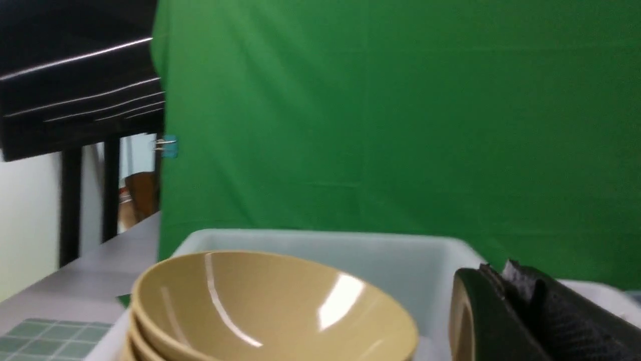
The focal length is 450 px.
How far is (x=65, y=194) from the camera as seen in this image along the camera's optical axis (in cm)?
98.4

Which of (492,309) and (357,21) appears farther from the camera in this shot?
(357,21)

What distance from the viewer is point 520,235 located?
659 mm

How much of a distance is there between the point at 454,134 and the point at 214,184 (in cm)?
35.2

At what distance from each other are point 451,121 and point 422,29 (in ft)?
0.427

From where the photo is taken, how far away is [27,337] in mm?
579

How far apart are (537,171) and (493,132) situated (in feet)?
0.279

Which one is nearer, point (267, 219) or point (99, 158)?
point (267, 219)

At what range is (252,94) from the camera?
63.7 centimetres

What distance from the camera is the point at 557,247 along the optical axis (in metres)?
0.661

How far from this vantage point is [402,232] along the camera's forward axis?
665 mm

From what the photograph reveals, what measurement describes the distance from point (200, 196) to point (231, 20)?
0.251m

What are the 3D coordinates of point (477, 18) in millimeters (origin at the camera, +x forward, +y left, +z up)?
(608, -208, 224)

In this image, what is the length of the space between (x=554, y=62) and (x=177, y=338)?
575mm

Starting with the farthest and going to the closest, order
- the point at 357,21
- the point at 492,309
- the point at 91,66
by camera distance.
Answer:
the point at 91,66 → the point at 357,21 → the point at 492,309

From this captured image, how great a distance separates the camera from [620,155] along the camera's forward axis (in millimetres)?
635

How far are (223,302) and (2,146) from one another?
1.690 ft

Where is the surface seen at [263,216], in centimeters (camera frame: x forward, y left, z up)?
(66.7, 8.8, -4.4)

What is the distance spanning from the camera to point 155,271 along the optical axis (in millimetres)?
361

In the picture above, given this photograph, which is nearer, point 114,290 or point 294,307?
point 294,307

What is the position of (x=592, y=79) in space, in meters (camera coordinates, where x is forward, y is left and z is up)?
(0.616, -0.366, 0.145)

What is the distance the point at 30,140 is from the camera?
0.747 m

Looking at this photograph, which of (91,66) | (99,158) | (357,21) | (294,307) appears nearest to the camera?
(294,307)
